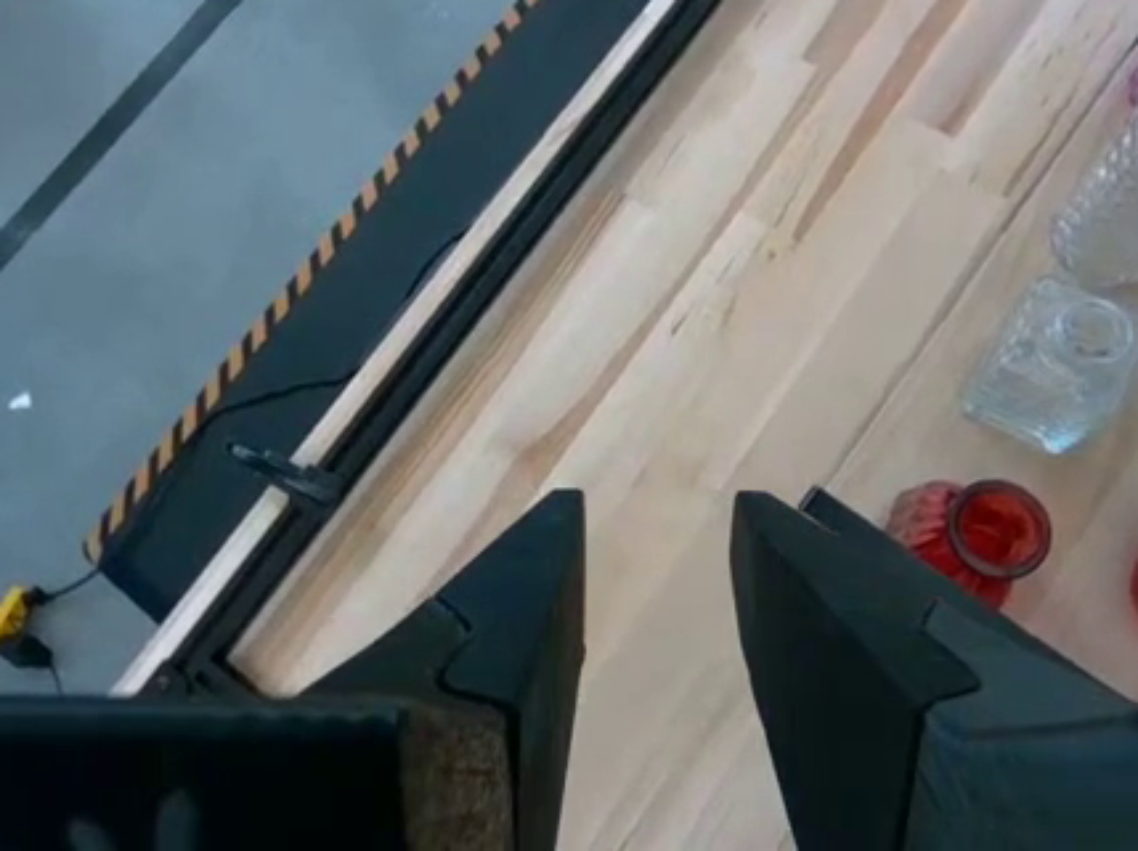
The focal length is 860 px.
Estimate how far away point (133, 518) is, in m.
1.46
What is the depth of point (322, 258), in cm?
157.1
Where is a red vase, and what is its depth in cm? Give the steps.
Position in the image: (977, 528)
Opposite edges: (918, 485), (1035, 568)
Apparent size = sqrt((1035 - 918)^2 + (568 - 485)^2) = 143 px
True size: about 6.1 cm
Depth = focal length * true size / apparent size = 860 * 6.1 / 143 = 36.7 cm
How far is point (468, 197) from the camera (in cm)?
154.8
